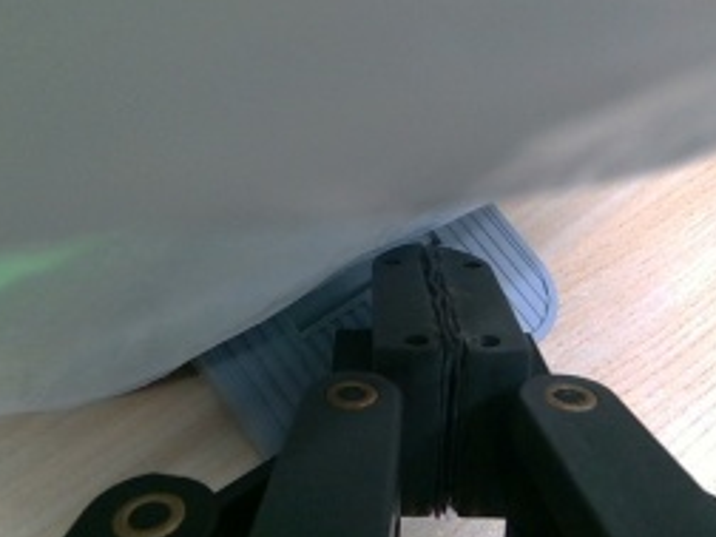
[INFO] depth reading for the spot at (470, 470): 80 mm
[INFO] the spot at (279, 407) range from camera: 98 mm
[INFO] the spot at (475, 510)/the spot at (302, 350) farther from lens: the spot at (302, 350)
